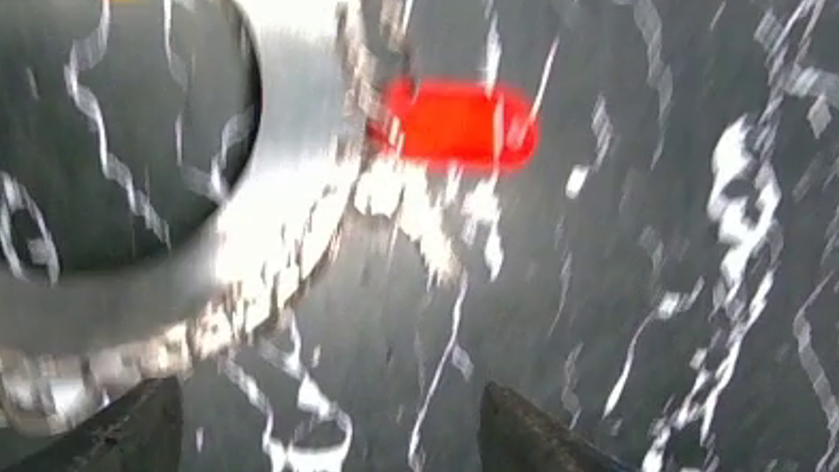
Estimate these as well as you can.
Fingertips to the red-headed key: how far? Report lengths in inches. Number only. 4
